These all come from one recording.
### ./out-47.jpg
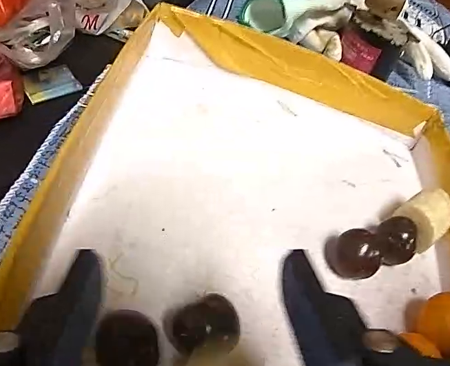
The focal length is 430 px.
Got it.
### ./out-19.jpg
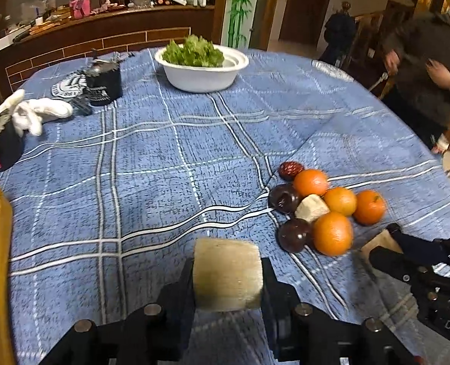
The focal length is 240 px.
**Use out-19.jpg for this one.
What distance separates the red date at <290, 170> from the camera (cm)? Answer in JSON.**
{"result_cm": 22.1}

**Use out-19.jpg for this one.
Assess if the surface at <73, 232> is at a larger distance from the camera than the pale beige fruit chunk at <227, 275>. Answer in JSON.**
{"result": true}

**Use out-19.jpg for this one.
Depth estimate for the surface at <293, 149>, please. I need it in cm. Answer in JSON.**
{"result_cm": 27.5}

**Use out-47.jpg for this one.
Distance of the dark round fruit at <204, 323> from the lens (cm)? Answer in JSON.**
{"result_cm": 16.0}

